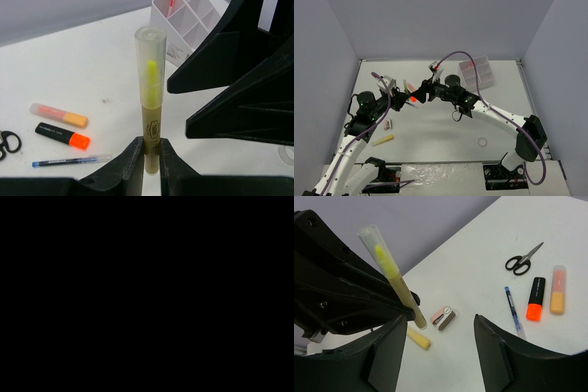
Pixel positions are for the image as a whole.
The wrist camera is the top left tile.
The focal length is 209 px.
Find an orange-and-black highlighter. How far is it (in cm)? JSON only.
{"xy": [62, 135], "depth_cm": 40.3}
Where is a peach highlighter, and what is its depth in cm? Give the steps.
Pixel: (58, 114)
Edges: (30, 106), (87, 123)
Size in pixels = sqrt((87 - 30)**2 + (123 - 106)**2) = 59 px
Real size ~ 12.5 cm
Distance from the camera = focal length * real size / size in pixels = 209 * 12.5 / 59 = 44.3 cm
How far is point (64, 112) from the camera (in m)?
0.430
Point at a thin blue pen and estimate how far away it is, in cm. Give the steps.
Pixel: (71, 160)
Edges: (32, 164), (110, 158)
Size in pixels = sqrt((110 - 32)**2 + (164 - 158)**2) = 78 px
Real size ~ 14.0 cm
Distance from the camera = focal length * real size / size in pixels = 209 * 14.0 / 78 = 37.5 cm
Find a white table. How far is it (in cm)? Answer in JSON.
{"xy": [98, 56], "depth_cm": 53.8}
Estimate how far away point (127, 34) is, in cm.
60.0
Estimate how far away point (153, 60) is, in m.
0.084
